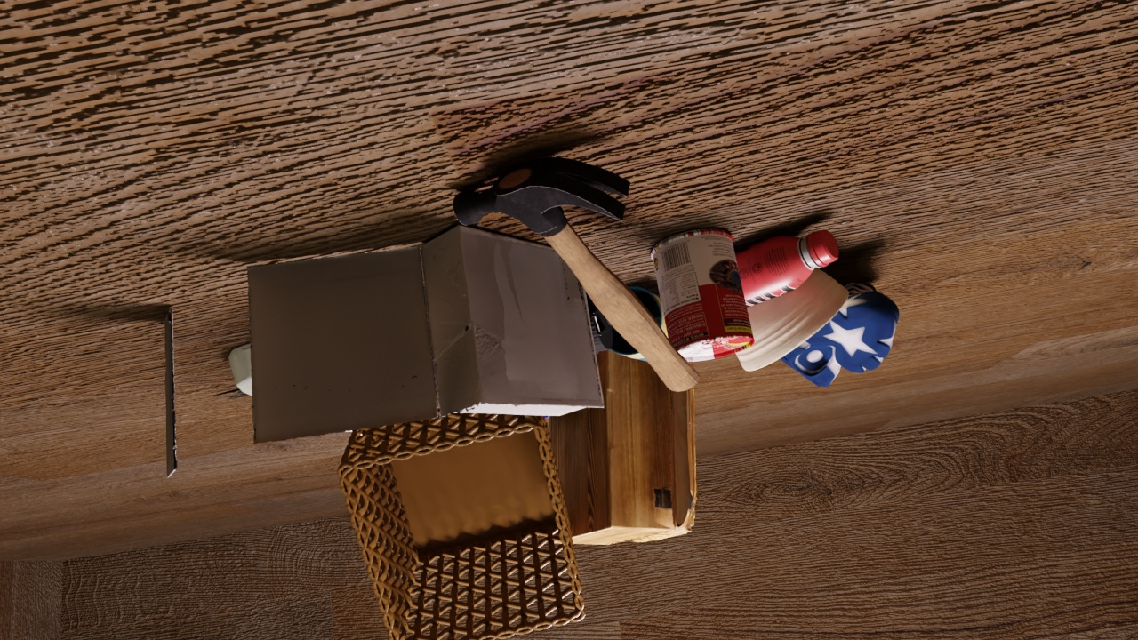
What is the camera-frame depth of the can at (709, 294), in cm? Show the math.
Opposite edges: (687, 231), (713, 359)
Real size parallel to the image plane ≈ 13.6 cm
Size in pixels = sqrt((713 - 687)^2 + (359 - 231)^2) = 131 px
Focal length ≈ 820 px
Distance from the camera = focal length * real size / size in pixels = 820 * 13.6 / 131 = 85.1 cm
